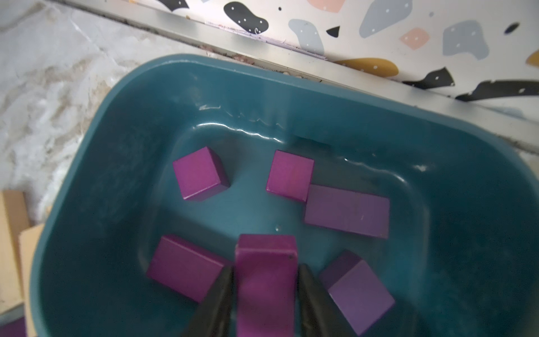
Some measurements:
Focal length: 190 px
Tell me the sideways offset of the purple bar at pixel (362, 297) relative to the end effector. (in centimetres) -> About 5.9 centimetres to the right.
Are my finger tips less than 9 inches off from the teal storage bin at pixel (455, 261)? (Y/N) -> Y
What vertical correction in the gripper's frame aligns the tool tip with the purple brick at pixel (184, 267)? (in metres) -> The gripper's vertical error to the purple brick at pixel (184, 267), expressed in its own frame, is 0.034 metres down.
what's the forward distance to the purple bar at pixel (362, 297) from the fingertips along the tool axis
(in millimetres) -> About 10 millimetres along the axis.
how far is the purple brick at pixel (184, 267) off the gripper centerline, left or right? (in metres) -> 0.060 metres to the left to line up with the purple brick at pixel (184, 267).
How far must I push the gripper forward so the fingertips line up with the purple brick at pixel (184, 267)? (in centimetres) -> The purple brick at pixel (184, 267): 3.0 centimetres.
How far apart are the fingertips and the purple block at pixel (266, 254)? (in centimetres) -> 2.0 centimetres away.
